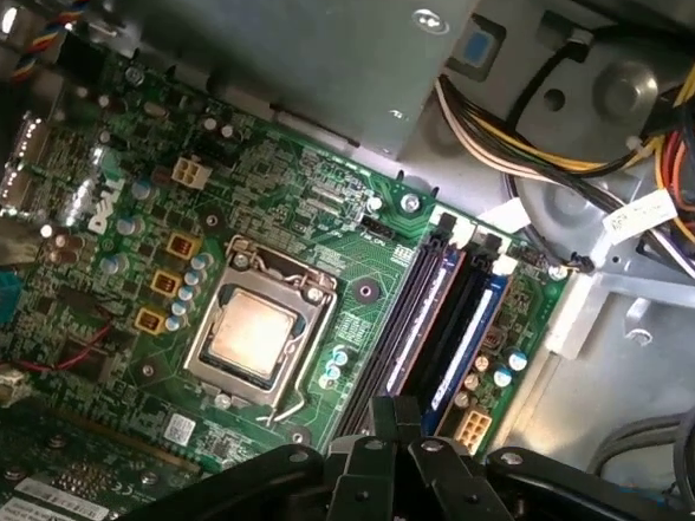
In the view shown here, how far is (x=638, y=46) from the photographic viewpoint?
0.207 m

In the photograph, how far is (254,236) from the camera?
0.209m

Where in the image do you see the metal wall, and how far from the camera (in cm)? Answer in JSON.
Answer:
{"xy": [332, 53], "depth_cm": 11.3}

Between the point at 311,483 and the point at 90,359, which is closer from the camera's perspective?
the point at 311,483

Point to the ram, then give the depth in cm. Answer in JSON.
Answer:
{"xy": [421, 323], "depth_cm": 18.1}

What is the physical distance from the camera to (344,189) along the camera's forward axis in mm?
206

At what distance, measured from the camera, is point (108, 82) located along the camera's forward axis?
8.08 inches

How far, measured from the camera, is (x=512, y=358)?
0.200 meters

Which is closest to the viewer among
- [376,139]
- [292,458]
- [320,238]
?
[292,458]

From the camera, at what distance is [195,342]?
0.209 metres

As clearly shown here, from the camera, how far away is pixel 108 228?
0.691 ft

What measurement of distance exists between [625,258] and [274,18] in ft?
0.604

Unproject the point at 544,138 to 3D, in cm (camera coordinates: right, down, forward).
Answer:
(9.0, -5.5, 21.2)

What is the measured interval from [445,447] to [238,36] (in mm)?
126

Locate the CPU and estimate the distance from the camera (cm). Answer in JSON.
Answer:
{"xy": [251, 338], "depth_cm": 20.7}

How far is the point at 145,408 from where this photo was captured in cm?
21.5

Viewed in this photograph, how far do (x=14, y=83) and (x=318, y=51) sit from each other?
0.356ft

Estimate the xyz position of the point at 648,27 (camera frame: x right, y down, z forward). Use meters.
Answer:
(0.131, -0.101, 0.201)

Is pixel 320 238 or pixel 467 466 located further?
pixel 320 238

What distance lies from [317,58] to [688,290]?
0.139 metres
